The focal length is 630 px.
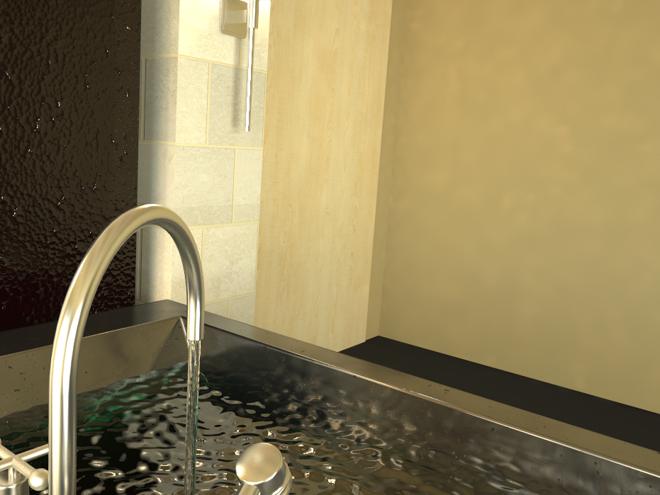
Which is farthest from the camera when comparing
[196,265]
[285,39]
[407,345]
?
[407,345]

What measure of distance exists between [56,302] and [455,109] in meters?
2.64

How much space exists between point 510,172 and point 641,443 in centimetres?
157

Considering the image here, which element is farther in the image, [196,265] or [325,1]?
[325,1]

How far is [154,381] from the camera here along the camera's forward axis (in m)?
1.62

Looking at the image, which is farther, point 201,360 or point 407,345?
point 407,345

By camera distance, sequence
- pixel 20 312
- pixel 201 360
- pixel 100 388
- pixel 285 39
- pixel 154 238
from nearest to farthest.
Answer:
pixel 100 388
pixel 201 360
pixel 20 312
pixel 154 238
pixel 285 39

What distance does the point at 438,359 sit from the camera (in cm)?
390

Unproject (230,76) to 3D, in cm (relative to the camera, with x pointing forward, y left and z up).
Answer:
(241, 38, 66)

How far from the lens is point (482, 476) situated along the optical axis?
4.16 feet

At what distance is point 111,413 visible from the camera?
142 cm

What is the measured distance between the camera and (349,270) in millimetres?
3869

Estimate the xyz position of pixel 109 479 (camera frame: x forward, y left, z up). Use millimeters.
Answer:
(1162, 407, -428)

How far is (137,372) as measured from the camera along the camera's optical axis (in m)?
1.66

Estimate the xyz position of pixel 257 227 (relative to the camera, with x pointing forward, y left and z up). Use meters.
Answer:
(2.66, 0.31, 0.08)

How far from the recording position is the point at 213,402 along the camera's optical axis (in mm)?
1518

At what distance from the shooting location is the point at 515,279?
368 centimetres

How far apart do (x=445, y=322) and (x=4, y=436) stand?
3.04 meters

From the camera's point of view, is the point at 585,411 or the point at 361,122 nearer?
the point at 585,411

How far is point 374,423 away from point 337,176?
2.32 meters

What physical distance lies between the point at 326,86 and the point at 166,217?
2.95 m

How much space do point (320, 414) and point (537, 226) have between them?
246cm

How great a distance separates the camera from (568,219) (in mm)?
3469
